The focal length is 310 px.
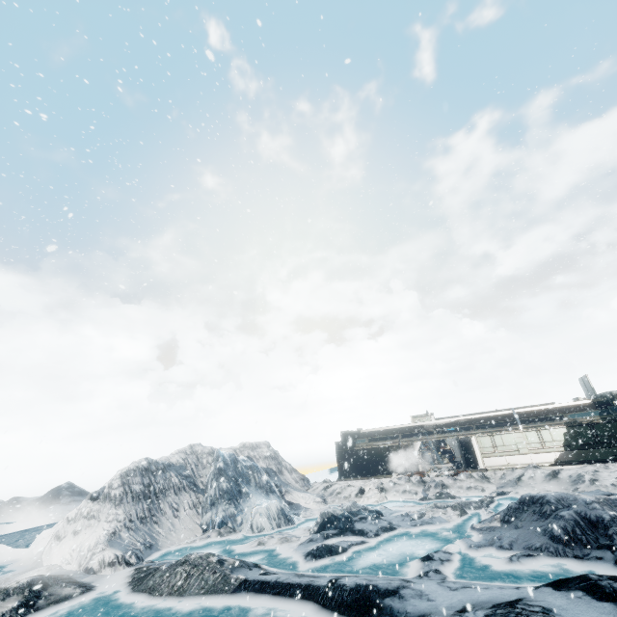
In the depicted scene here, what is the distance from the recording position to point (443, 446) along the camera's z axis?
36688 mm

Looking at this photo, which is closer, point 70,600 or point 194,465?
point 70,600

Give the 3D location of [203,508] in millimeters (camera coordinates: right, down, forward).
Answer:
(-7740, 14803, 22828)

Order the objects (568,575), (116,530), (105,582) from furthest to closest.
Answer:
(116,530), (105,582), (568,575)

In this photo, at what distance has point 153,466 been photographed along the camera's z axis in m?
23.9

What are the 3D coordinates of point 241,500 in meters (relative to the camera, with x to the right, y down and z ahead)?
(-5.10, 14.64, 23.48)

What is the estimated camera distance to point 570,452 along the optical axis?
2488 cm

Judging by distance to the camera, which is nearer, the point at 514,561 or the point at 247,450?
the point at 514,561

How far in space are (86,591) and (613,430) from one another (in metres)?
35.1

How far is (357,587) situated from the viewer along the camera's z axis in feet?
32.4

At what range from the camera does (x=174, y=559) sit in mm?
16812

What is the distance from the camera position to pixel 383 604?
352 inches

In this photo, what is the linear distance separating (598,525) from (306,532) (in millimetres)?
13710

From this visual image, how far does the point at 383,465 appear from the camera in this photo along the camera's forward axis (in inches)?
1240

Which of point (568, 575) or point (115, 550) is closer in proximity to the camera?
point (568, 575)

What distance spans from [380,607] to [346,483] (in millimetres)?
22886

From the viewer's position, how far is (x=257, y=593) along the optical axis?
1109 cm

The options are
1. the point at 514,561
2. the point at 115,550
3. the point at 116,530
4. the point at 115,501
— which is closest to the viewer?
the point at 514,561

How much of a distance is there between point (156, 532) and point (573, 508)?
22.6 meters

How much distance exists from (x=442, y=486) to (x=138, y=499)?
2235 centimetres

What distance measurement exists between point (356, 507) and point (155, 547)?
12145mm

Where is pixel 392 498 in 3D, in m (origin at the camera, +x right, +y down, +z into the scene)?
(6.80, 15.34, 24.86)

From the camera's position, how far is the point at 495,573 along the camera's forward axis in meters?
11.0
